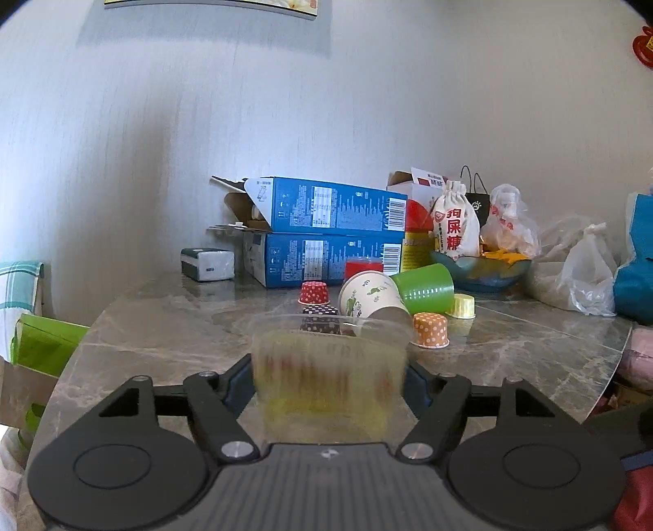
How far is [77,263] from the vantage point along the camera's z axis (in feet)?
1.875

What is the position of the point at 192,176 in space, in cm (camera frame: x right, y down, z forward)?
(-33.7, -28.6, 67.6)

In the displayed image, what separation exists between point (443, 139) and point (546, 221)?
0.585m

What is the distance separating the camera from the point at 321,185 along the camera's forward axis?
1.820 feet

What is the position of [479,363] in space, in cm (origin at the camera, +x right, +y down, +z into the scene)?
(14.7, 7.1, 26.2)

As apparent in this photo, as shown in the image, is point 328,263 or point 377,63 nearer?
point 328,263

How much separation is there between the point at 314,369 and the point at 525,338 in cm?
33.0

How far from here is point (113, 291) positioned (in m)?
0.632

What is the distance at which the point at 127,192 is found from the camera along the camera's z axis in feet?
1.990

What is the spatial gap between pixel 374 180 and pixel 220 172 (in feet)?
1.565

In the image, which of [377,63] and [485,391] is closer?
[485,391]

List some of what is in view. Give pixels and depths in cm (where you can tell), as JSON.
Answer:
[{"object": "clear plastic cup", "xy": [329, 370]}, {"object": "marble table", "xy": [510, 360], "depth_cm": 26.5}]

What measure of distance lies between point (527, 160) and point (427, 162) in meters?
0.377

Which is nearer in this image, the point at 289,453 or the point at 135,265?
the point at 289,453

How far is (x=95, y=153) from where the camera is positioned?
539mm

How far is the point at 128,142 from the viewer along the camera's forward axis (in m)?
0.575

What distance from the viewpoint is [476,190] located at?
101.5cm

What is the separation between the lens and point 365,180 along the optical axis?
90.2cm
